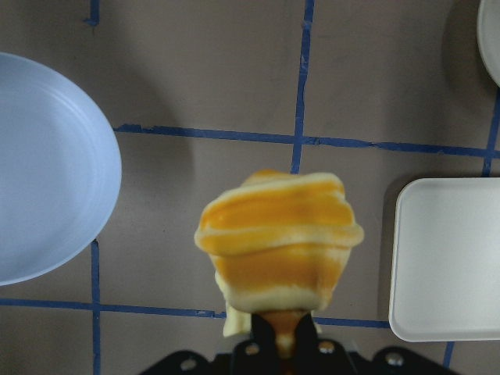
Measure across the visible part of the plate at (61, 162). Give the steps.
Real size ≈ 20.6 cm
Edge pixels: (60, 74), (60, 265)
Size in the image = 265 - 74 = 191 px
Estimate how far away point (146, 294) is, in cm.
48.1
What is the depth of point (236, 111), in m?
0.436
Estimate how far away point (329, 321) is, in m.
0.490
